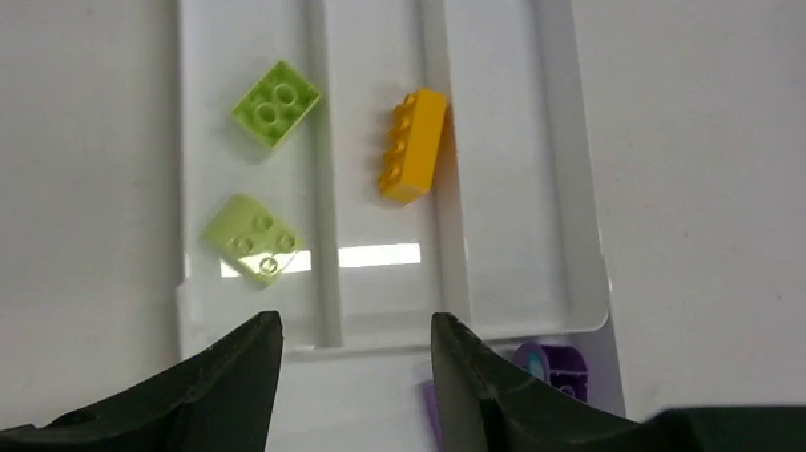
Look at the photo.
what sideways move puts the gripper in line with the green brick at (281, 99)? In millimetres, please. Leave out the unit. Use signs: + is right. -53
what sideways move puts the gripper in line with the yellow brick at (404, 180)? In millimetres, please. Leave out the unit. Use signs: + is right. 19
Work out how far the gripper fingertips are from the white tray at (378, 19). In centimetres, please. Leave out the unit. 26.9
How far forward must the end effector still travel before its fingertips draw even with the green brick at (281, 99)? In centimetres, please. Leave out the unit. 18.3
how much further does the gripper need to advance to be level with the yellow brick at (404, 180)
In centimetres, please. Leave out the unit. 14.8
